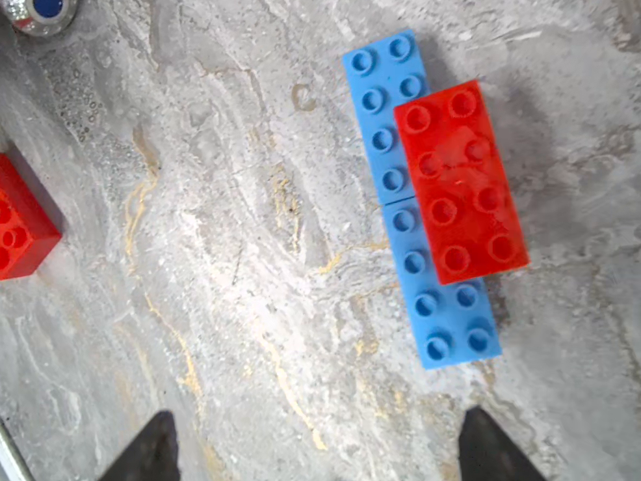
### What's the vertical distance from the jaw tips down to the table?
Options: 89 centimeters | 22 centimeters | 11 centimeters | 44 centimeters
11 centimeters

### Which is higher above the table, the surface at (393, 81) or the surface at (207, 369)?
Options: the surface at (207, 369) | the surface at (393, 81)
the surface at (393, 81)

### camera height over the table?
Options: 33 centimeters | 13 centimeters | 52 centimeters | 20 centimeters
20 centimeters

